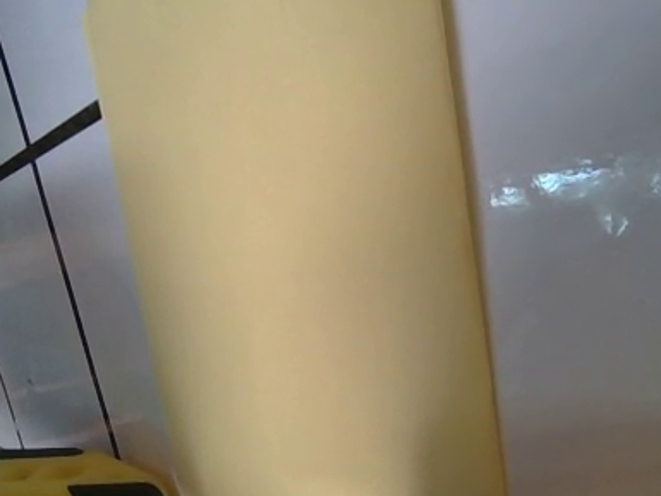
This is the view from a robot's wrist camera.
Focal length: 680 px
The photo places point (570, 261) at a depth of 7 cm.
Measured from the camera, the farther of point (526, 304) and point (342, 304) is point (342, 304).
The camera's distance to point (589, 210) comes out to 7 cm.
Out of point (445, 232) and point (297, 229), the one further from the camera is point (297, 229).
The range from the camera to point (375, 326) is 10 cm.
